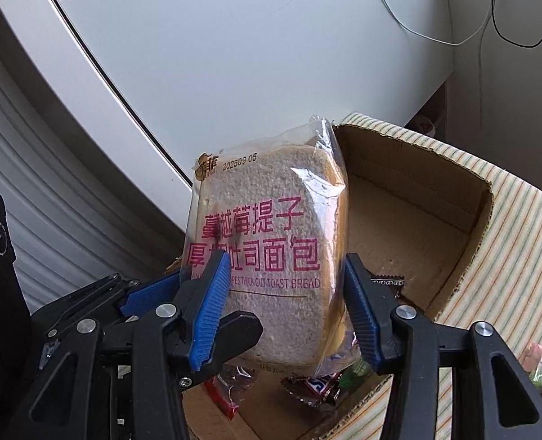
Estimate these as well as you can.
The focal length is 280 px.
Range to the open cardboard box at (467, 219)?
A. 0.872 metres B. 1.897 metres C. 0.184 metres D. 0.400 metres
C
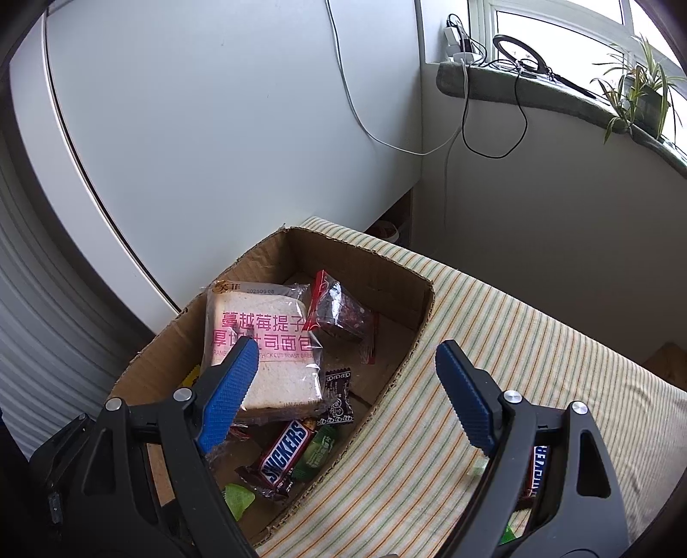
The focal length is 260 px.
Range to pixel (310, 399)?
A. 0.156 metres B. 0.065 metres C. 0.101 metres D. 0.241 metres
A
